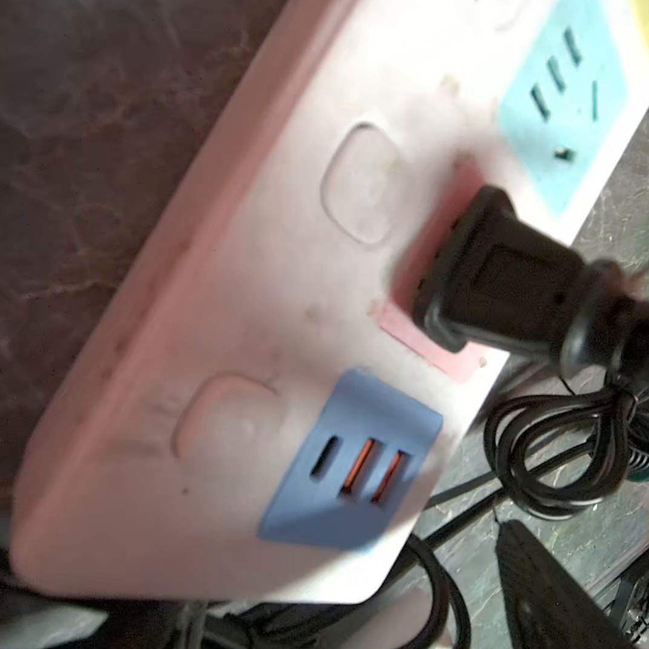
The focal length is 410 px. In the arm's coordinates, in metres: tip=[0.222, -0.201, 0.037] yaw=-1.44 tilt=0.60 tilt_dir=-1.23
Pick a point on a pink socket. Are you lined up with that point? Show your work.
Pink socket: pixel (432, 340)
Where the gripper would land if lowered vertically: (354, 543)
Gap right in the picture ≈ 0.014 m
Gap up in the picture ≈ 0.048 m
Picture right, in the arm's axes = (cos(yaw), sin(yaw)) = (cos(-1.44), sin(-1.44)) = (0.130, -0.991)
Picture up, in the arm's axes = (-sin(yaw), cos(yaw)) = (0.991, 0.130)
Move = gap right × picture right + gap up × picture up = 0.014 × (0.130, -0.991) + 0.048 × (0.991, 0.130) = (0.049, -0.008) m
Target = tip + move = (0.222, -0.201) + (0.049, -0.008) = (0.271, -0.209) m
Length of the move = √(0.049² + (-0.008)²) = 0.050 m
Lined up (within 0.02 m)? 0.050 ≥ 0.02, so no
